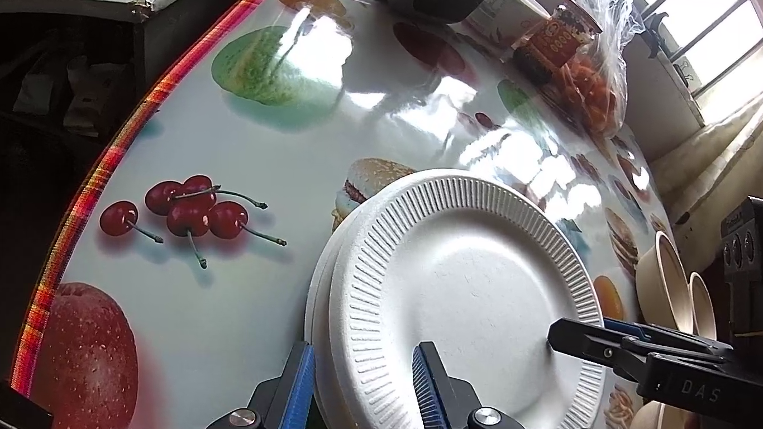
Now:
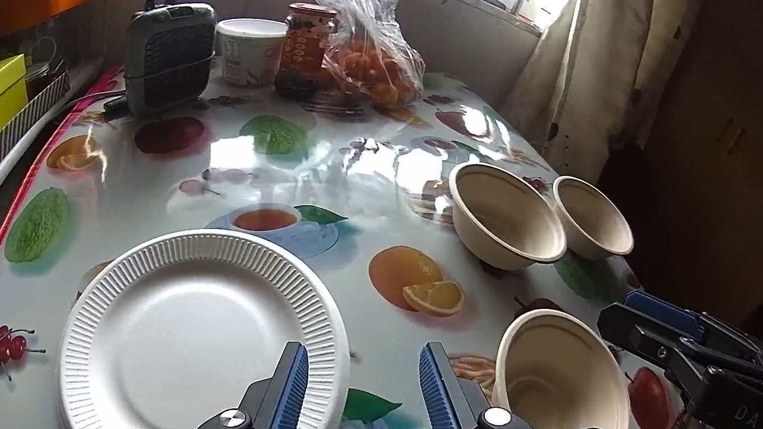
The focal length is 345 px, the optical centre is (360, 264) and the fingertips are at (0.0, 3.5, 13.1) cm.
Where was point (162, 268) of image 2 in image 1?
[472, 210]
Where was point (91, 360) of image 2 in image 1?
[384, 292]
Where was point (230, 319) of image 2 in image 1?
[529, 298]
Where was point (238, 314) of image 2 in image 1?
[535, 295]
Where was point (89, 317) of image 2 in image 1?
[388, 233]
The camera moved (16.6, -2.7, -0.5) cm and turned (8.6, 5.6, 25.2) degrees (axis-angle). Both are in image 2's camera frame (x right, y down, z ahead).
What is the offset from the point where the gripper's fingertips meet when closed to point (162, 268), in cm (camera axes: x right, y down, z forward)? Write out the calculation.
Same point in image 1: (472, 210)
Lens distortion: too large to triangulate
Estimated depth ≈ 19.9 cm
Right of the camera ≈ -13.0 cm
Down from the camera ≈ 0.2 cm
Offset = (right, down, depth) - fingertips = (-13.0, 0.2, 19.9) - (0.0, 3.5, 13.1) = (-13.0, -3.3, 6.8) cm
Between the fingers? no
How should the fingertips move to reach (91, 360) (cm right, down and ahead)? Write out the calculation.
Same point in image 1: (384, 292)
Lens distortion: too large to triangulate
Estimated depth ≈ 15.1 cm
Right of the camera ≈ -15.9 cm
Down from the camera ≈ 5.6 cm
Offset = (right, down, depth) - fingertips = (-15.9, 5.6, 15.1) - (0.0, 3.5, 13.1) = (-15.9, 2.1, 2.0) cm
Between the fingers? no
